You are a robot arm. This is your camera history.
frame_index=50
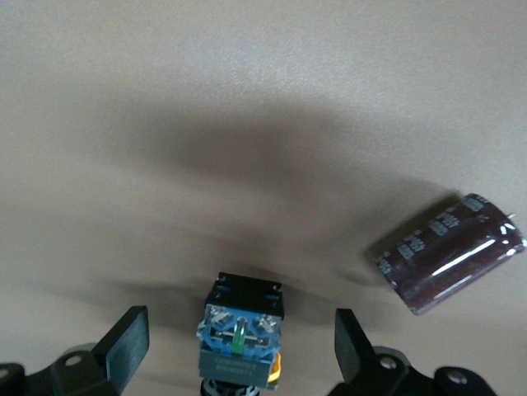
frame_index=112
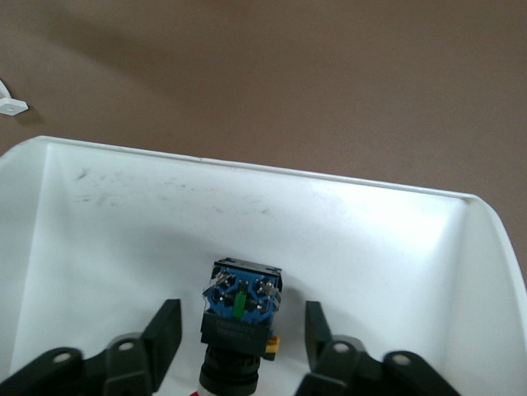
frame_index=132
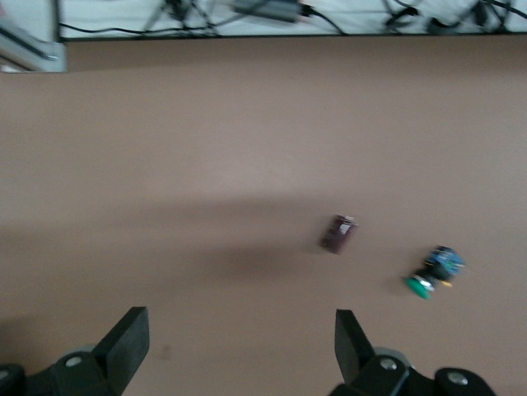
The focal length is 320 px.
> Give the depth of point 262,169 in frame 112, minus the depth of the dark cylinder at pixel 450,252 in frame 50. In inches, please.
2.3
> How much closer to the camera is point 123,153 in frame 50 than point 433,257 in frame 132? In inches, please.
12.7
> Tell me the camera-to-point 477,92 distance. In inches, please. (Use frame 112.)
12.0
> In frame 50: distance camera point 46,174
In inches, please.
5.8
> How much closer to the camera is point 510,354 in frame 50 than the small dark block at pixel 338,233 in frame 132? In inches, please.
11.3
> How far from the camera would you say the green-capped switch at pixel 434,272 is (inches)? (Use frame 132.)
17.9
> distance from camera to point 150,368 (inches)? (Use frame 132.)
18.8
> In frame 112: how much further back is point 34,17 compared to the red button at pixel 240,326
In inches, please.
8.0
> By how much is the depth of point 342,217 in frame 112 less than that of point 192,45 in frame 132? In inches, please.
10.8
